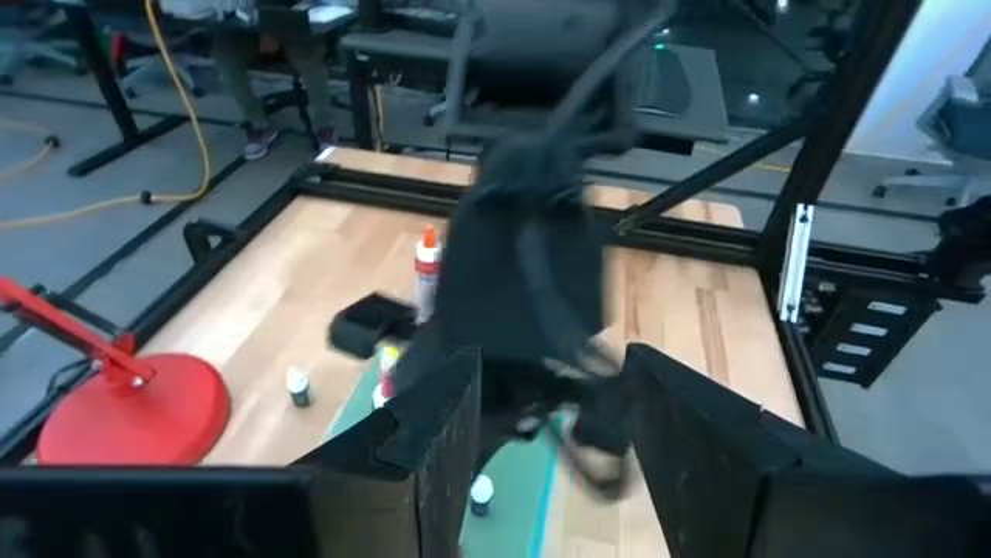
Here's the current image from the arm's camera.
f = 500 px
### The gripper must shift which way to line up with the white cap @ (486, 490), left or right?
left

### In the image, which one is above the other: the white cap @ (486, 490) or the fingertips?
the fingertips

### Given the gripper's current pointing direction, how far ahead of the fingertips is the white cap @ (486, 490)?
0.229 metres

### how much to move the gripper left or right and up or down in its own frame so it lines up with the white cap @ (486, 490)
left: 0.022 metres, down: 0.242 metres

